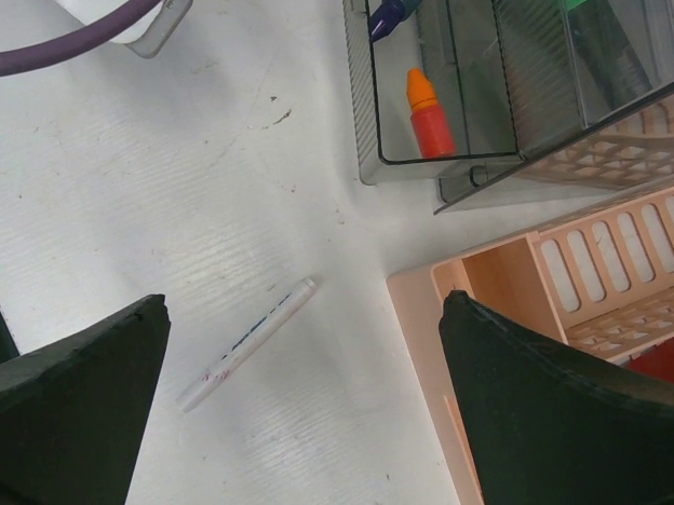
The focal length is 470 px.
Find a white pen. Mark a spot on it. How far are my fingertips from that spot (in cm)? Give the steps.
Where the fingertips would meet: at (304, 306), depth ~ 14.9 cm
White pen: at (293, 300), depth ~ 32.7 cm
Forward = object depth - fingertip depth = 32.7 - 14.9 = 17.8 cm
Right of the fingertips ~ -0.9 cm
Down from the fingertips ~ 1.7 cm
Total distance = sqrt(forward**2 + right**2 + down**2) = sqrt(17.8**2 + (-0.9)**2 + 1.7**2) = 17.9 cm
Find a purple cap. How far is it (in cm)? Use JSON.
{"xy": [389, 14], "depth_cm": 28.9}
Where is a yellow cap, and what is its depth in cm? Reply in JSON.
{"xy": [420, 90], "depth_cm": 28.5}
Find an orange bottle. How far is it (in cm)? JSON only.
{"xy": [430, 119], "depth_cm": 28.1}
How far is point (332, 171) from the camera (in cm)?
35.0
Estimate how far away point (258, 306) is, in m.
0.330
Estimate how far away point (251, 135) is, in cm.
34.5
